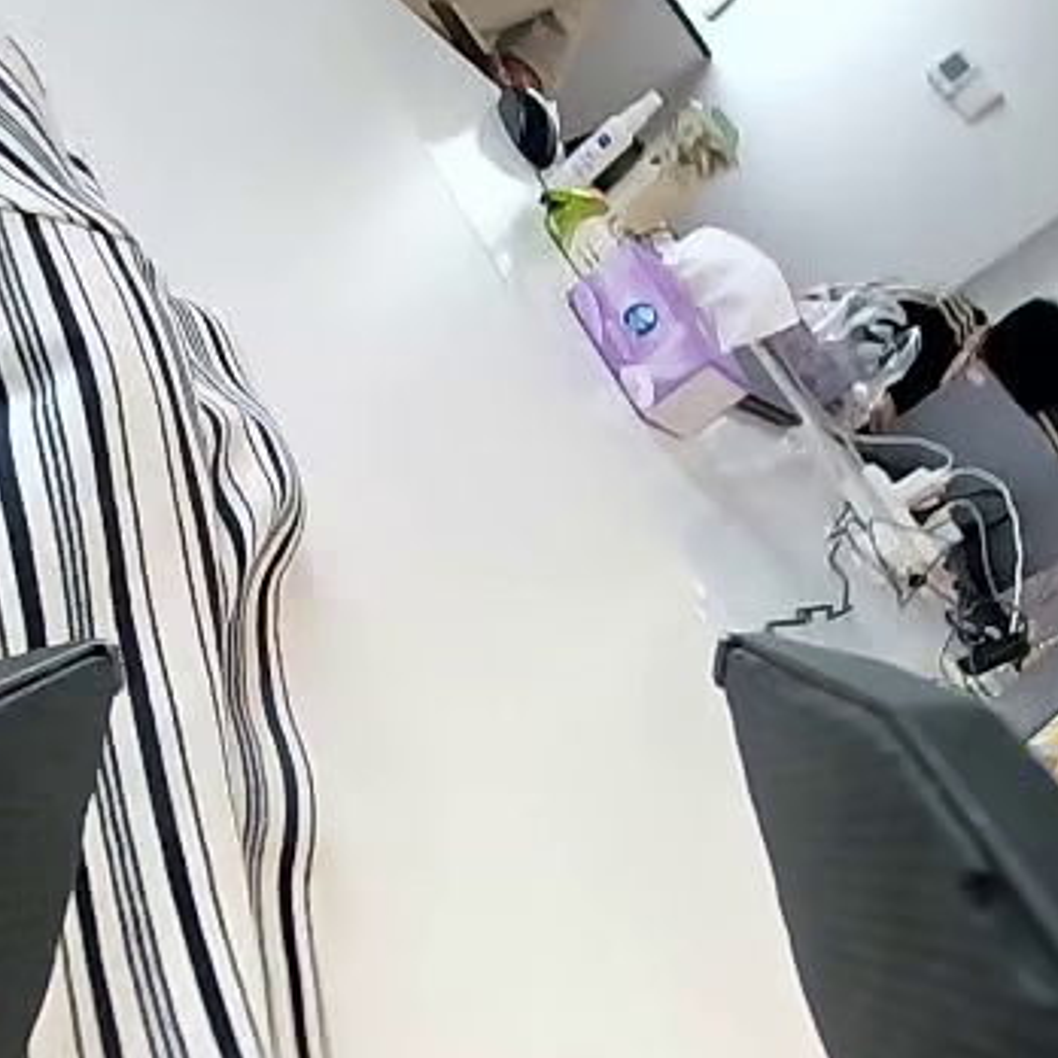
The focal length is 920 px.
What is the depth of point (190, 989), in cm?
16.8
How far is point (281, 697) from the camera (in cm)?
23.0
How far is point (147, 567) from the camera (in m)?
0.207
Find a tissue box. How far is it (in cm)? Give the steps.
Location: (655, 338)
Edges: (601, 263), (710, 421)
Span in pixels = √((710 − 601)² + (421 − 263)²) = 192 px
True span ≈ 14.8 cm
Depth = focal length × true span / span in pixels = 920 × 14.8 / 192 = 70.9 cm
